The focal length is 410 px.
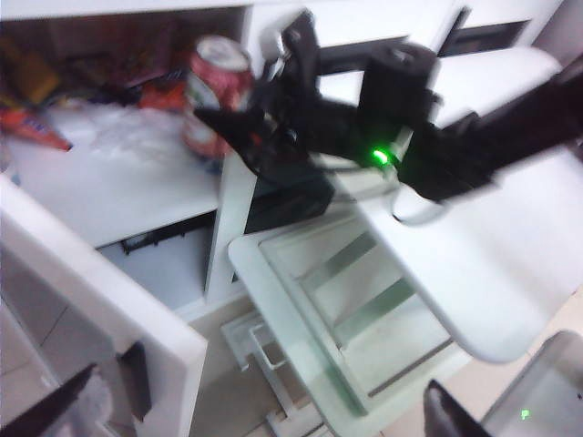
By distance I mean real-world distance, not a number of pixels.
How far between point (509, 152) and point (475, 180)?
0.115 feet

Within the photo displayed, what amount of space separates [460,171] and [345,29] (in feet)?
1.19

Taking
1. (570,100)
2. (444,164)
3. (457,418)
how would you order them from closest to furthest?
1. (457,418)
2. (570,100)
3. (444,164)

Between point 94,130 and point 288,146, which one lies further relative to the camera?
point 94,130

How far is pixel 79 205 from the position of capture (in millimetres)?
725

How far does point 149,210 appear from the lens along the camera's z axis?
75.3 centimetres

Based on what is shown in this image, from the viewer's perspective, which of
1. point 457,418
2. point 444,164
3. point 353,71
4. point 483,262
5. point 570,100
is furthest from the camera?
point 353,71

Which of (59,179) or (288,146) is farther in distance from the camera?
(59,179)

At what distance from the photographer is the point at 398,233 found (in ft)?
1.57

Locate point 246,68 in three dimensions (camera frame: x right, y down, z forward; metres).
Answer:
(-0.052, -0.149, 0.410)

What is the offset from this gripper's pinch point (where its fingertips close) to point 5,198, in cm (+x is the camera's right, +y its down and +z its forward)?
(-17.9, -5.1, 17.1)

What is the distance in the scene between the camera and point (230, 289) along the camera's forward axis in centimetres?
113.7

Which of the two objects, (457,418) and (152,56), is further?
(152,56)

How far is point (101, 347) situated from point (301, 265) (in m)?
0.58

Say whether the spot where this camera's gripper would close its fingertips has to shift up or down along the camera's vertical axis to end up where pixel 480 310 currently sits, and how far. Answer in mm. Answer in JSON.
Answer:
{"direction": "down", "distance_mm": 58}

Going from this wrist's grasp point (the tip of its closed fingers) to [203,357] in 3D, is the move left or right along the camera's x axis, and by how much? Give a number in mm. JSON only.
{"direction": "left", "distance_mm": 47}

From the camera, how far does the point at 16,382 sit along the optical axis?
96.6 cm

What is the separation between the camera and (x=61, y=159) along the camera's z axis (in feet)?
2.54

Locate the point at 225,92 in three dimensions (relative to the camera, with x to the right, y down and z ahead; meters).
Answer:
(-0.071, -0.123, 0.400)

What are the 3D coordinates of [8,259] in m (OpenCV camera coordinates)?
(-0.241, 0.033, 0.344)

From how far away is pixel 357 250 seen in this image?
807 mm

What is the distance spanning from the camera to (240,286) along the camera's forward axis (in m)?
1.16

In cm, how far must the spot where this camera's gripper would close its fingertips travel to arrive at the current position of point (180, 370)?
16.1

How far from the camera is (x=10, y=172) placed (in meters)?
0.68

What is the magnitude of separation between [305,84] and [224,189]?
0.40m

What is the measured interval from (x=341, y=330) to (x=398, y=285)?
0.14m

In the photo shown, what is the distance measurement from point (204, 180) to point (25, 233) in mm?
574
